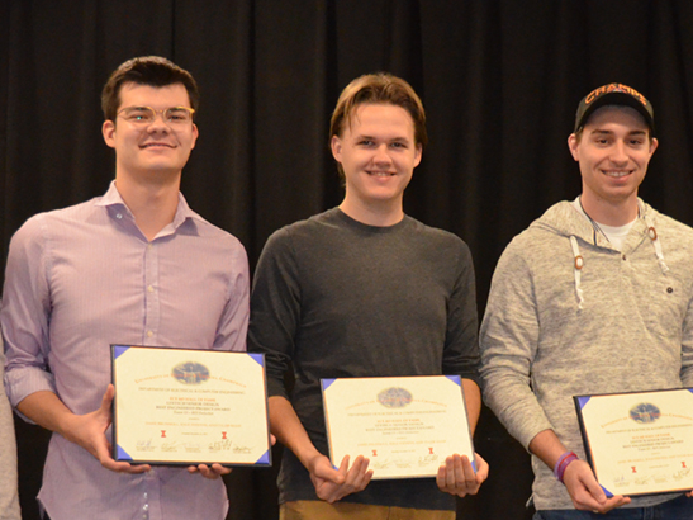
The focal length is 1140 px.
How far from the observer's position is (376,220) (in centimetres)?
271

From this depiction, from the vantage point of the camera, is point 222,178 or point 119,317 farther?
point 222,178

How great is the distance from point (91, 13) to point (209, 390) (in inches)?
133

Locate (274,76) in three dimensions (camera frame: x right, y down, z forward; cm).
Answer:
(-31, -81, 513)

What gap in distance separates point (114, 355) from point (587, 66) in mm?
2937

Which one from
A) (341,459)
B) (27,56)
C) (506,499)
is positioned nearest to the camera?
(341,459)

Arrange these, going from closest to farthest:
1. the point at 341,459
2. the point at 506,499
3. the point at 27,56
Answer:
the point at 341,459
the point at 506,499
the point at 27,56

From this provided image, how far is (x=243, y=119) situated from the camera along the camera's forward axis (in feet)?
16.7

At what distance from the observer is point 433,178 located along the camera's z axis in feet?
16.0

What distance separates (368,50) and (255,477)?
1.89 m

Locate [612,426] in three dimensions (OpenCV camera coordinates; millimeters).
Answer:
(584, 365, 2449)

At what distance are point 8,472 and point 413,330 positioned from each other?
914 mm

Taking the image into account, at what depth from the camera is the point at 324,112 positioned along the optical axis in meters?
5.03

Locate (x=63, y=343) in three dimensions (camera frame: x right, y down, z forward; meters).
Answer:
(-0.62, 0.18, 2.56)

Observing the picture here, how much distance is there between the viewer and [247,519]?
15.8 feet

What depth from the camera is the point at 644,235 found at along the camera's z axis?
8.92ft

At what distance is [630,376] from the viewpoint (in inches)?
101

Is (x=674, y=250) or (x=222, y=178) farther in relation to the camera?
(x=222, y=178)

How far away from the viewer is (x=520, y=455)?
4.62m

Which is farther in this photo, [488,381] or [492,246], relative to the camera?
[492,246]

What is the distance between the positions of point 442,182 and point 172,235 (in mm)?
2366

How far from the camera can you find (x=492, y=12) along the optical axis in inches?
192

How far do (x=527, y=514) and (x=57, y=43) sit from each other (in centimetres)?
304
